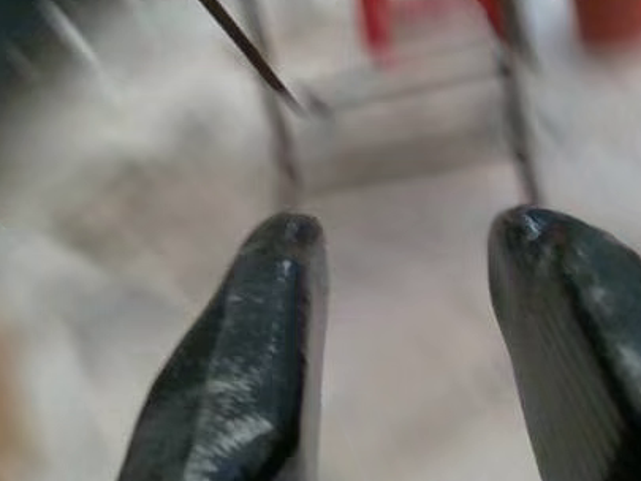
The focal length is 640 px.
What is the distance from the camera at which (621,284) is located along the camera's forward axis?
0.217ft

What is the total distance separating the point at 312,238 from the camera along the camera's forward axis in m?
0.086

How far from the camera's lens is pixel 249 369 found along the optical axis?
2.35 inches

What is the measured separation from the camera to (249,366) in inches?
2.35

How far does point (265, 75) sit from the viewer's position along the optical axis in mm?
1033

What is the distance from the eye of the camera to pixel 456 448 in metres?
0.833

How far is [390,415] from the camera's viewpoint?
2.915 ft

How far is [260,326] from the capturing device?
6.3 cm

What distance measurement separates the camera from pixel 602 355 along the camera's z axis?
0.200 feet
